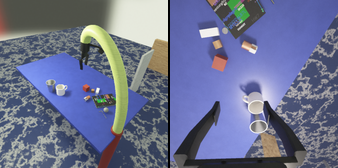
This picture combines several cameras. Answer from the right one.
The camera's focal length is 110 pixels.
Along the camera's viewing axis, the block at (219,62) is 16 inches out.
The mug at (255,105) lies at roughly 22 inches from the camera.
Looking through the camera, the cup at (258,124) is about 23 inches away.
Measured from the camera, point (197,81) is 19 inches away.
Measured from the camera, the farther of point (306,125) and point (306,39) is point (306,125).
